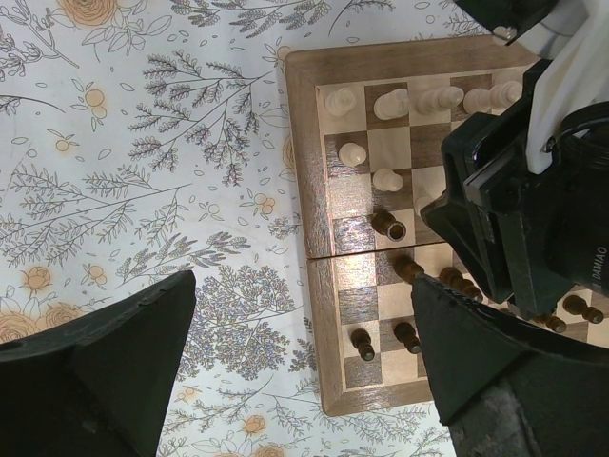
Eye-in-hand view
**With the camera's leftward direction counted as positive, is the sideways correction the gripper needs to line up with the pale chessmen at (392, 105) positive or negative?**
negative

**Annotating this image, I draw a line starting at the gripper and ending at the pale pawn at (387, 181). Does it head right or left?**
right

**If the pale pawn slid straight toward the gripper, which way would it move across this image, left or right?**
left

